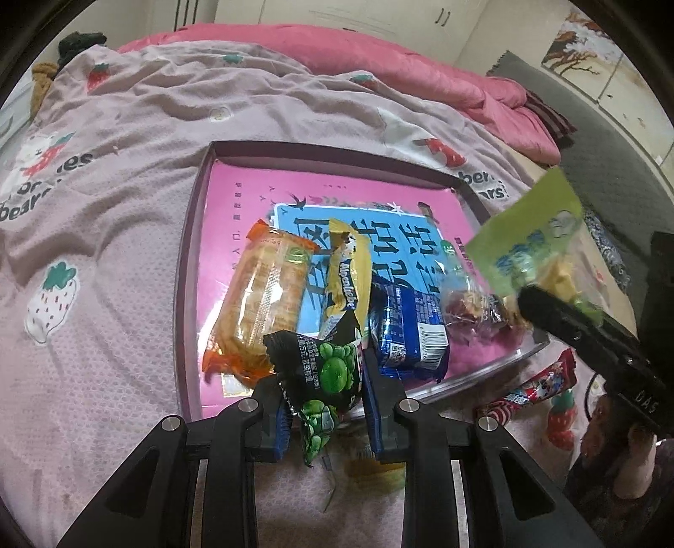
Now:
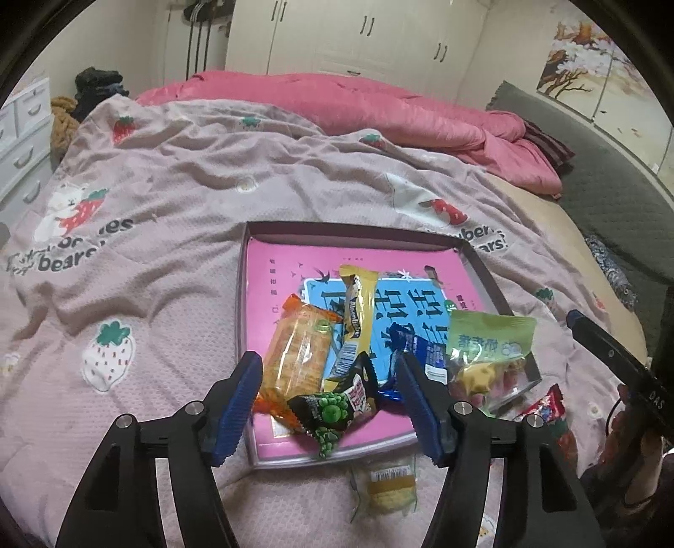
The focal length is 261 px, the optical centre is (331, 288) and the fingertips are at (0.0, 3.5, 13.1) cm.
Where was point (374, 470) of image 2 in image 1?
[354, 445]
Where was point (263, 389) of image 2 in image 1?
[220, 339]
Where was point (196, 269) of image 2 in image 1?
[150, 196]
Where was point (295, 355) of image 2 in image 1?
[261, 291]
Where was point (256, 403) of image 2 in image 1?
[213, 359]
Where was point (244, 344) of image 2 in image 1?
[194, 275]
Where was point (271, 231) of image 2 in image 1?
[240, 152]
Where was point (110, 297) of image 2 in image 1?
[57, 234]
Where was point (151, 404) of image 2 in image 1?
[85, 353]
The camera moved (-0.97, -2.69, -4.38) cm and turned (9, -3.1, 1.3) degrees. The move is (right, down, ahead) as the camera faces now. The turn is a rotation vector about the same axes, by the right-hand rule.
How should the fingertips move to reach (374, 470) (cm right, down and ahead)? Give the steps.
Match in image 1: (354, 445)
Lens distortion: too large to triangulate
Estimated depth ≈ 14.9 cm
Right of the camera ≈ 3.0 cm
Down from the camera ≈ 12.7 cm
From the fingertips = (right, down, depth) − fingertips = (3.0, 12.7, 14.9) − (0.0, 3.5, 13.1) = (3.0, 9.2, 1.8) cm
Is that point where the fingertips would close? no
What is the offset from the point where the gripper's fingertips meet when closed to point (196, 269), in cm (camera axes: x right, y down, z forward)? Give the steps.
Match in image 1: (150, 196)
Lens distortion: too large to triangulate
Estimated depth ≈ 22.7 cm
Right of the camera ≈ -13.1 cm
Down from the camera ≈ -1.8 cm
From the fingertips = (right, down, depth) − fingertips = (-13.1, -1.8, 22.7) − (0.0, 3.5, 13.1) = (-13.1, -5.3, 9.6) cm
Is that point where the fingertips would close? no
